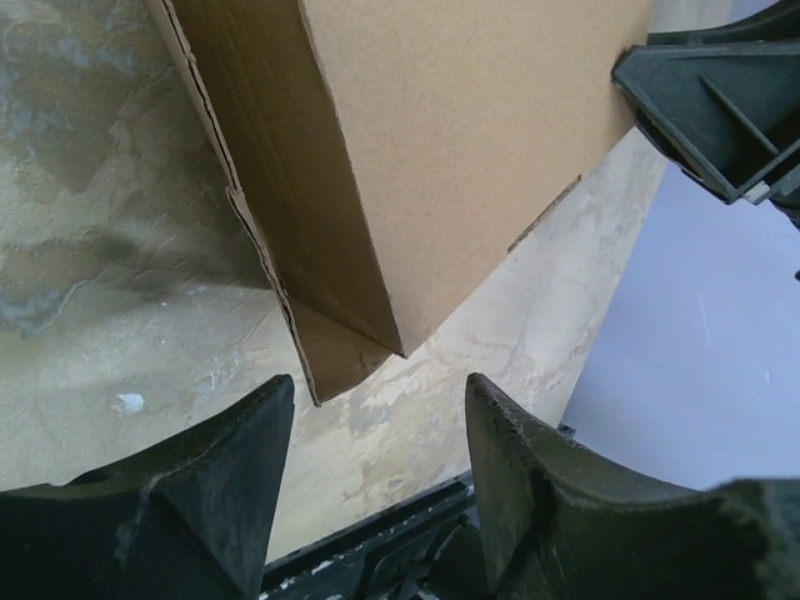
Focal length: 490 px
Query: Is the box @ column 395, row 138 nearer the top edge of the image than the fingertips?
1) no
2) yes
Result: 2
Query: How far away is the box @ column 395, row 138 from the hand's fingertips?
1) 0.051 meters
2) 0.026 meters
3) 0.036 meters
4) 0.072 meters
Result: 4
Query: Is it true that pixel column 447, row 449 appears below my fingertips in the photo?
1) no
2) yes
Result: 2
